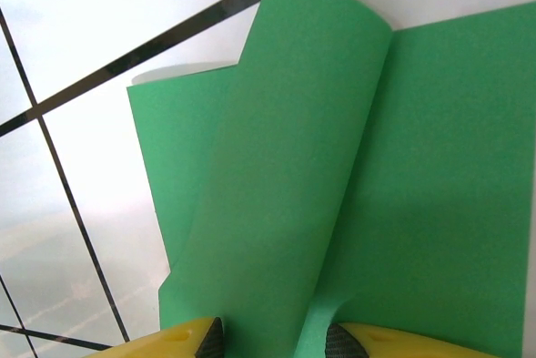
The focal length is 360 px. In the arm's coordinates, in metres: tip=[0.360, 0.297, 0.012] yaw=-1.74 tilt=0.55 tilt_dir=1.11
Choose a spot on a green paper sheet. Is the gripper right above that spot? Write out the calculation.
Green paper sheet: pixel (251, 143)
Going straight down, the gripper lands at: (282, 334)
Gap right in the picture: about -0.003 m
Gap up in the picture: about 0.050 m
Picture right, in the arm's axes = (cos(yaw), sin(yaw)) = (cos(-1.74), sin(-1.74)) = (-0.168, -0.986)
Picture up, in the arm's axes = (-sin(yaw), cos(yaw)) = (0.986, -0.168)
Move = gap right * picture right + gap up * picture up = -0.003 * (-0.168, -0.986) + 0.050 * (0.986, -0.168) = (0.050, -0.005) m
Goal = tip + move = (0.360, 0.297) + (0.050, -0.005) = (0.410, 0.292) m
Distance to move = sqrt(0.050^2 + (-0.005)^2) = 0.050 m
Lined up (within 0.02 m)? 0.050 >= 0.02, so no
